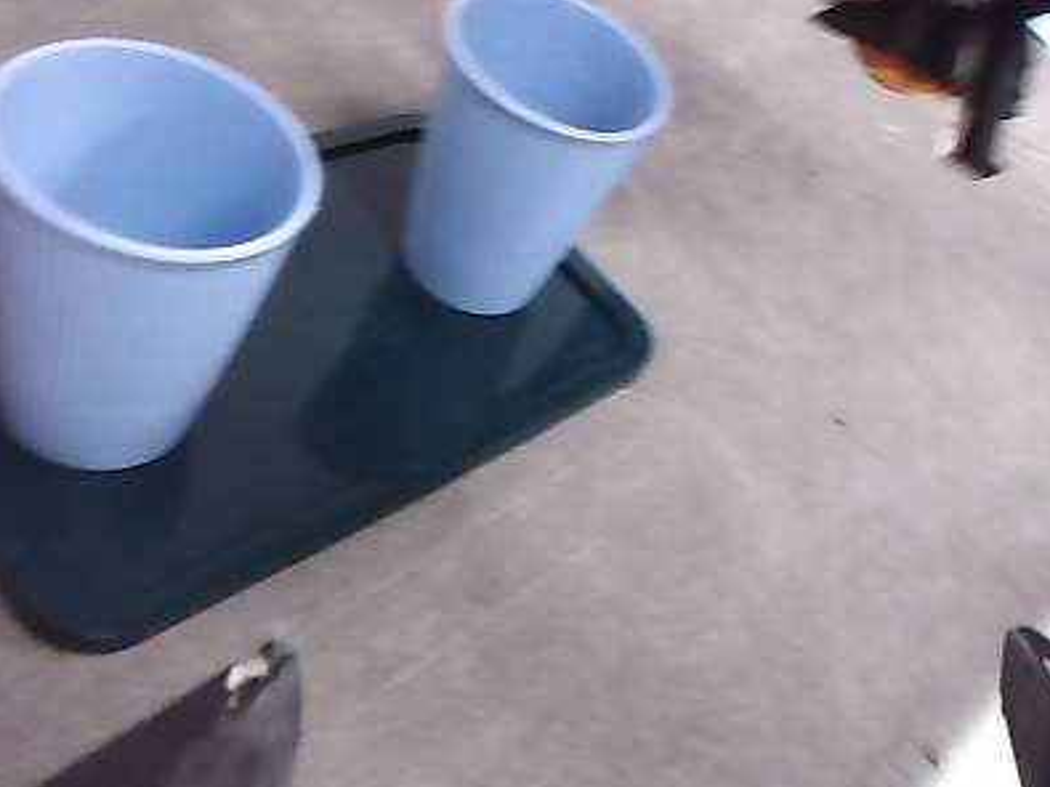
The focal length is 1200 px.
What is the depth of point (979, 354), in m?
0.639
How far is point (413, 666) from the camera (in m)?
0.380
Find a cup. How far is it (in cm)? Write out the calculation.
Position in the image: (150, 187)
Edges: (138, 44), (167, 450)
Size in pixels = sqrt((167 - 138)^2 + (450 - 44)^2) = 407 px
Actual size ≈ 12.1 cm
Distance from the camera = focal length * actual size / size in pixels = 1200 * 12.1 / 407 = 35.7 cm
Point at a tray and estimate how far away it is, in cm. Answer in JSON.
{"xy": [362, 394], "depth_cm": 43.4}
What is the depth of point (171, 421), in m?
0.364
